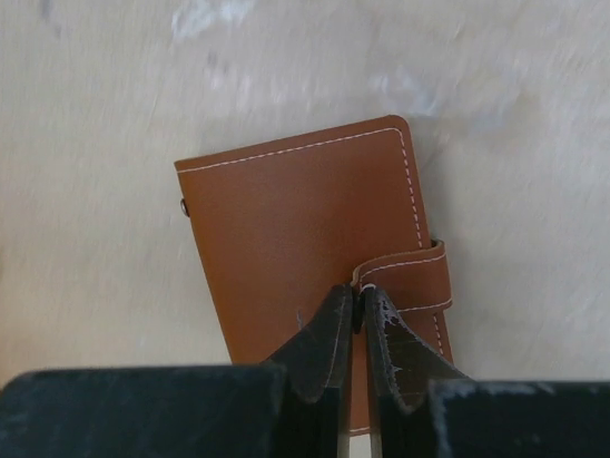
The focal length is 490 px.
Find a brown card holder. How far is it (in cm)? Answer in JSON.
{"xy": [304, 206], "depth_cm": 15.5}
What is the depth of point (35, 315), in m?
0.211
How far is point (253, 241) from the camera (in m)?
0.158
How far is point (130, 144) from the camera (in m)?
0.183
